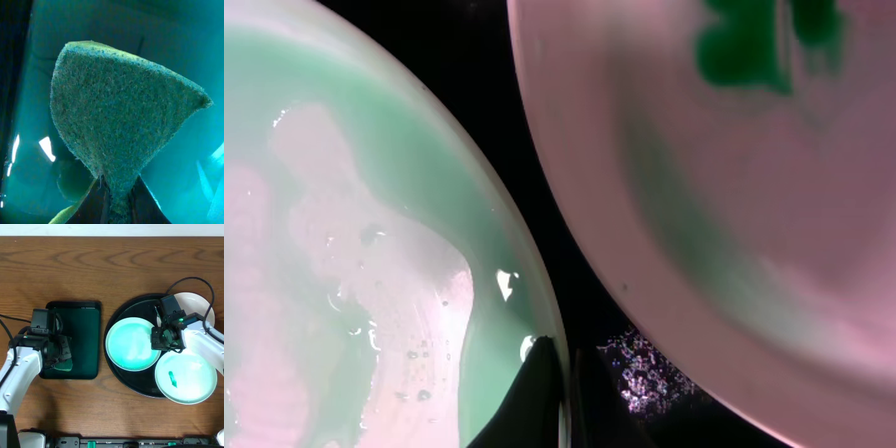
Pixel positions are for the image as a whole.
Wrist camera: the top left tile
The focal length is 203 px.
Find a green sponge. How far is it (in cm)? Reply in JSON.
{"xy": [118, 118], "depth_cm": 8.0}
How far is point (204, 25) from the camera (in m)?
0.13
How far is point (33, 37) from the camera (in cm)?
11.7
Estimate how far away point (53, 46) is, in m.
0.12
